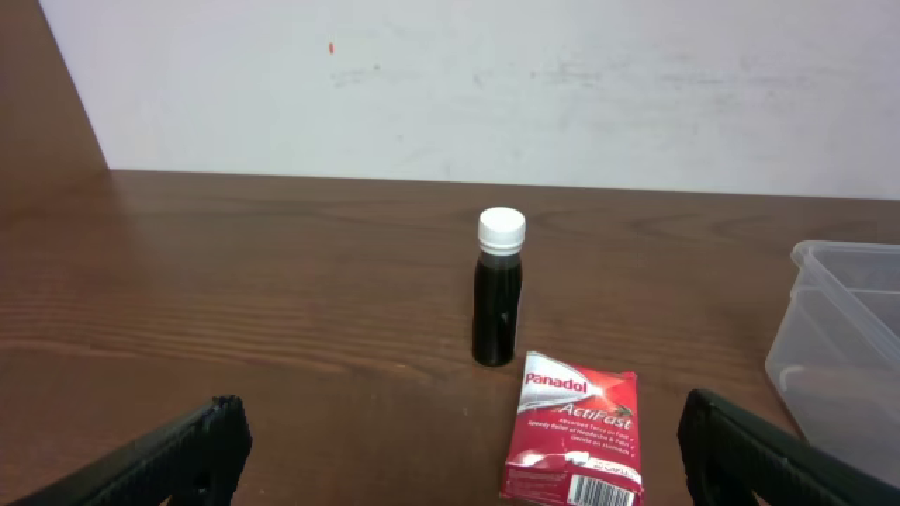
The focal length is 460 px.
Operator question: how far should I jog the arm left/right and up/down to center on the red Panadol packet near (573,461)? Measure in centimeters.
About 6.2 cm to the right and 12.5 cm down.
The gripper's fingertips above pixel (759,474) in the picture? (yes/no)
Yes.
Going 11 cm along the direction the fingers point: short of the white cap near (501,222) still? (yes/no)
yes
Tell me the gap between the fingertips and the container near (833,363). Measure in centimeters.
About 26.7 cm.
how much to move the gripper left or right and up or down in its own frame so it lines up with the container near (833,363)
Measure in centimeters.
To center the container near (833,363) on the tool axis, the gripper moves 21.3 cm to the right and 9.4 cm down.
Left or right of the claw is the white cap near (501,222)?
Easy: right.
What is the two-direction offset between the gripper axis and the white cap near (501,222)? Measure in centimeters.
The in-plane displacement from the gripper axis to the white cap near (501,222) amounts to 3.0 cm to the right and 3.7 cm down.
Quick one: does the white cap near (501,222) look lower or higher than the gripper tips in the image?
In the image, the white cap near (501,222) appears higher than the gripper tips.
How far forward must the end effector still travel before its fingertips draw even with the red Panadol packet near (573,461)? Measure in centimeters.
Looks like 9.1 cm.
